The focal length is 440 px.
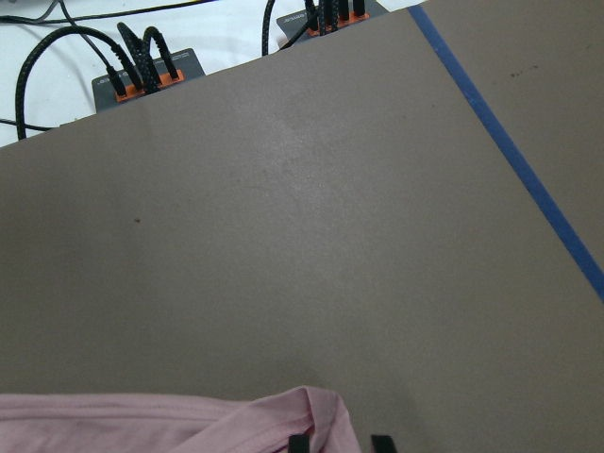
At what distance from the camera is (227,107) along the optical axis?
271 mm

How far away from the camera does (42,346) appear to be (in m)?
0.216

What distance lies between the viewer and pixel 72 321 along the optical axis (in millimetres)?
221

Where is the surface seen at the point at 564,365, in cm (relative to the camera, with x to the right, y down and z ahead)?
(12.9, 6.9, 21.5)

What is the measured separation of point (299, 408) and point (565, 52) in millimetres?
280

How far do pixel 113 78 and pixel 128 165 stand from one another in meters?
0.135

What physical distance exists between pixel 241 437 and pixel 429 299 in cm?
11.3

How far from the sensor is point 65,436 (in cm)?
20.1

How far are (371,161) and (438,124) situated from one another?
0.050 m

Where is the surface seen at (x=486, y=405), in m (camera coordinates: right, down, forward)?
(0.088, 0.086, 0.208)

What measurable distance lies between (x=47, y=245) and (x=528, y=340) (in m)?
0.257

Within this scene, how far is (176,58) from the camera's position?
0.389 metres

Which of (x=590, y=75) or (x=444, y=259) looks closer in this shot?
(x=444, y=259)

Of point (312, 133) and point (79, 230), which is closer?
point (79, 230)

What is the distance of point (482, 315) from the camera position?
0.734 feet

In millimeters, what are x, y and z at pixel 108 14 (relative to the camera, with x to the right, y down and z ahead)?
(-191, -207, 427)

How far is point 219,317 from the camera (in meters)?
0.222

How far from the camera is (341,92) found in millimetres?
276

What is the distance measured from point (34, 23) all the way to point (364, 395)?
1.512ft

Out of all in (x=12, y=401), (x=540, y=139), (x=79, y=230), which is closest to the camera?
(x=12, y=401)

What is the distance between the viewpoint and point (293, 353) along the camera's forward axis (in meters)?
0.216

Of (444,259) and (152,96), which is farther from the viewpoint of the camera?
(152,96)

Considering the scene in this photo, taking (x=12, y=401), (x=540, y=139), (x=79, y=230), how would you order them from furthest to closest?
(x=540, y=139) > (x=79, y=230) > (x=12, y=401)
